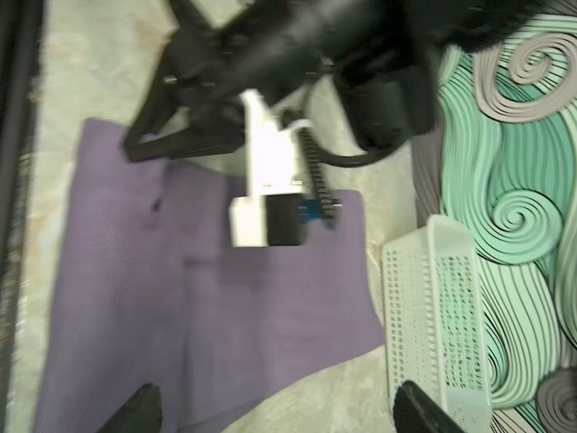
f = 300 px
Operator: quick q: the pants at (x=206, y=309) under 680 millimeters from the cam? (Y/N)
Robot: Y
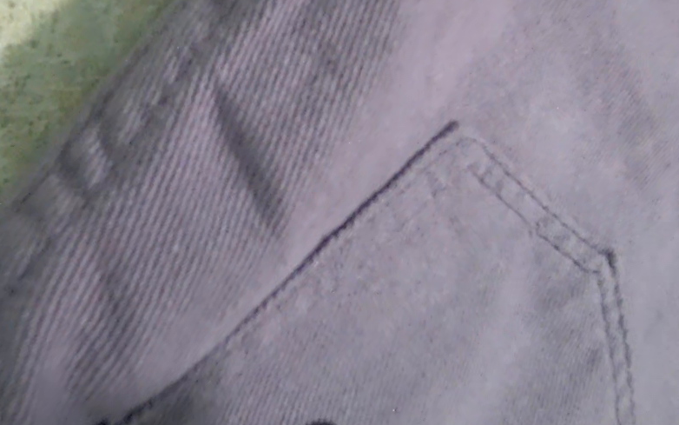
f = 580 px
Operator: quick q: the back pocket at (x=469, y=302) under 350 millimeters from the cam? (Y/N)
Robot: Y
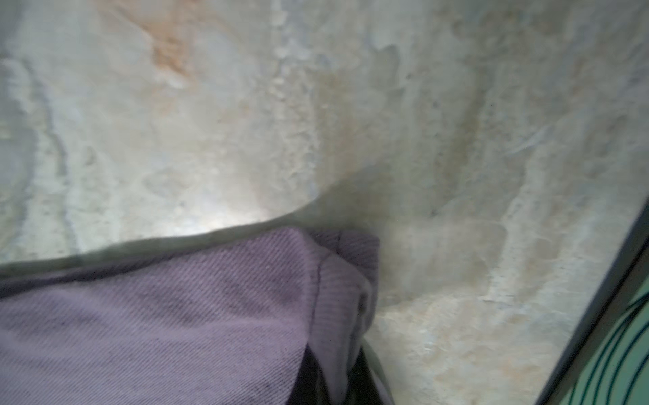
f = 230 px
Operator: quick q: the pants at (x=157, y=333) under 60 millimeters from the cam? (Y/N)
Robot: N
